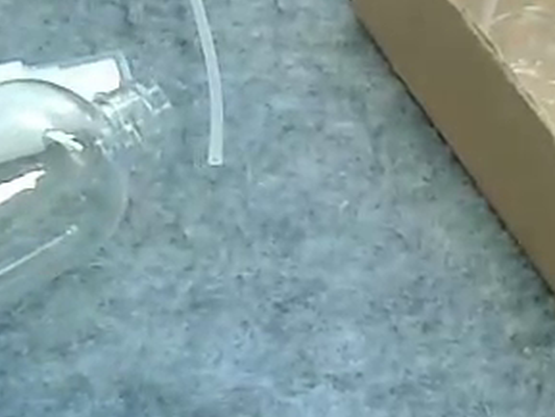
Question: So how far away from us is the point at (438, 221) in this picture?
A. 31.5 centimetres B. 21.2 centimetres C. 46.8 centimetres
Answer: B

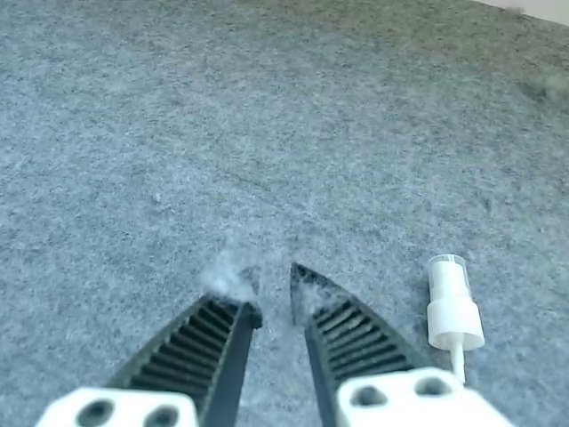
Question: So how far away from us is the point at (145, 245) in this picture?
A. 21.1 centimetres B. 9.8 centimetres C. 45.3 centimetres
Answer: A

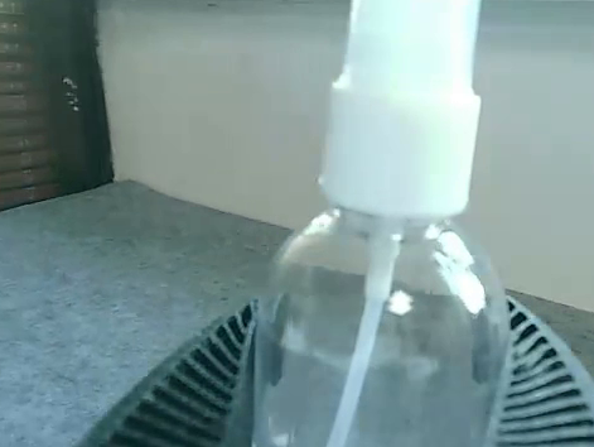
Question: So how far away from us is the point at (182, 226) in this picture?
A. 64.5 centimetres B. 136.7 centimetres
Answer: A

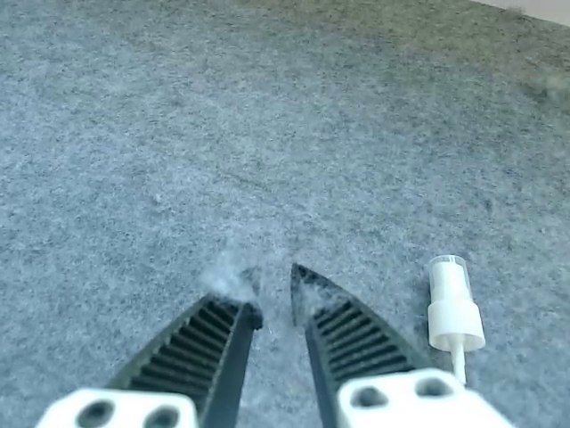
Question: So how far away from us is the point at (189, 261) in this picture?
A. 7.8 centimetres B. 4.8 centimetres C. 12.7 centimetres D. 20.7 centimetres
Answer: D

